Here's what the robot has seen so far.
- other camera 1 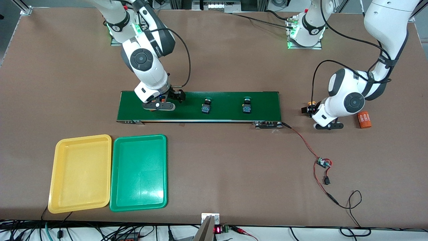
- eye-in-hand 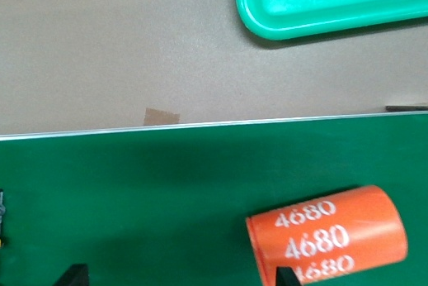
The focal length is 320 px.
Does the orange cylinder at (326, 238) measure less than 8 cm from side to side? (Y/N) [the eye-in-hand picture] Y
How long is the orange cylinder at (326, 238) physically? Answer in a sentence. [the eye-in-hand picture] It comes to about 8.4 cm.
